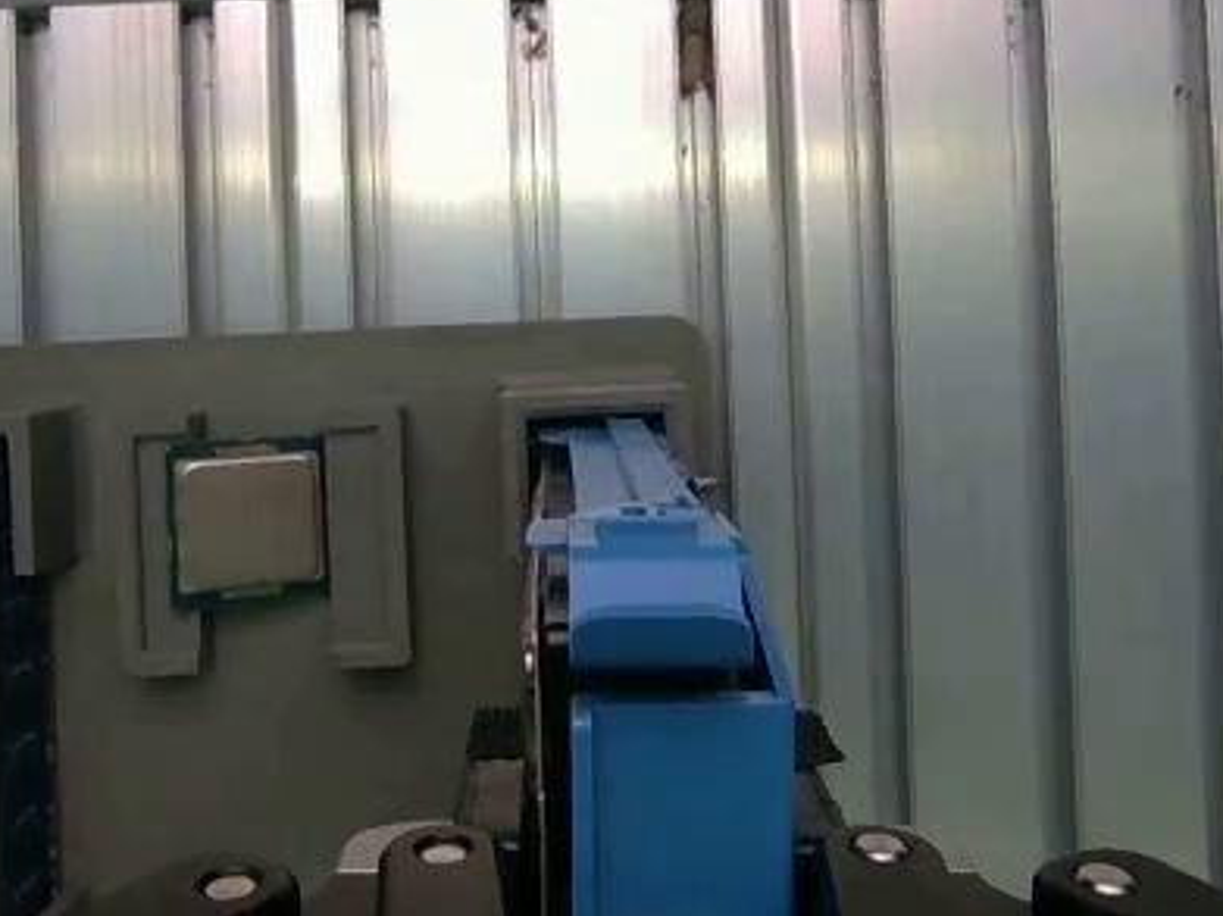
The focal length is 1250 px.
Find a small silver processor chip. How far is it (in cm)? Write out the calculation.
Location: (248, 526)
Edge pixels: (173, 520), (323, 520)
Apparent size = 323 - 173 = 150 px
Actual size: about 3.3 cm
Depth = focal length * actual size / apparent size = 1250 * 3.3 / 150 = 27.5 cm
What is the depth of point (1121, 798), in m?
0.296
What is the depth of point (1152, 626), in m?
0.298
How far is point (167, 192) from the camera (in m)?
0.299
